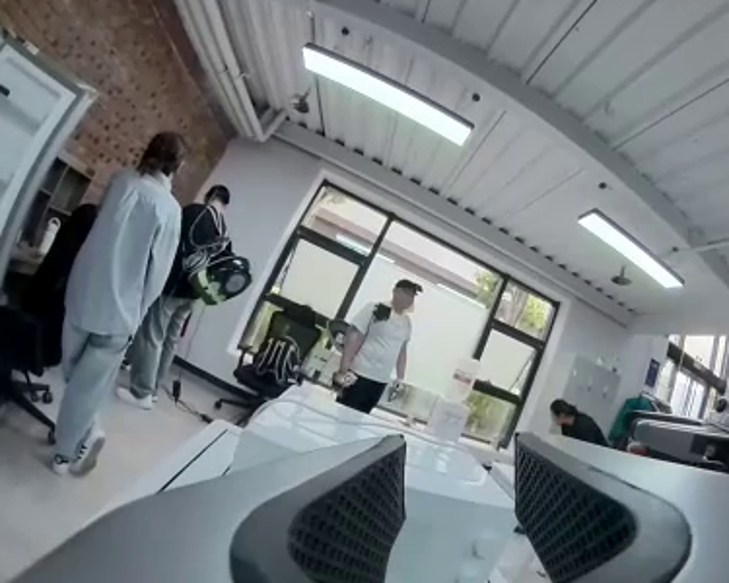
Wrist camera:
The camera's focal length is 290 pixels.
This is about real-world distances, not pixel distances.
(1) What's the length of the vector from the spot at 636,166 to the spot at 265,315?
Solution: Straight line: 386.5 cm.
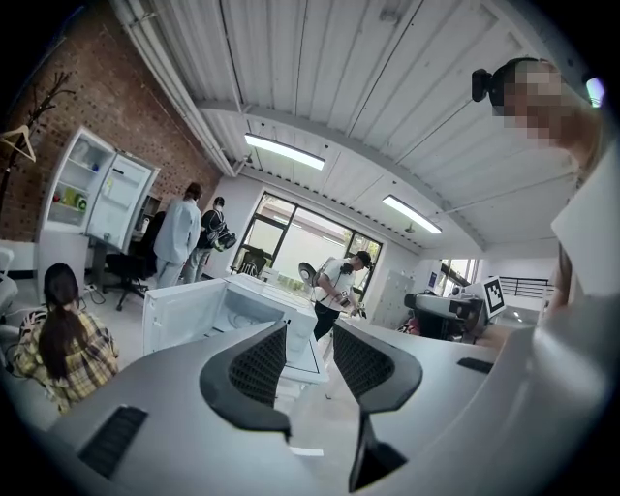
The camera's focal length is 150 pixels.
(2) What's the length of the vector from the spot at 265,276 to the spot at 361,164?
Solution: Straight line: 305.7 cm.
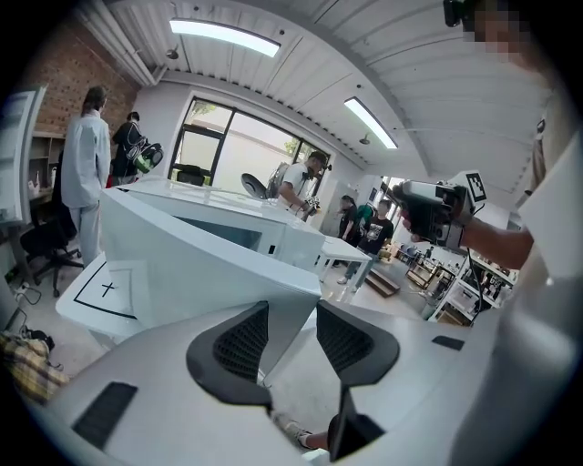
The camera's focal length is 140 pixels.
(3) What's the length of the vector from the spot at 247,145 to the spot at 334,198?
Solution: Straight line: 242.5 cm.
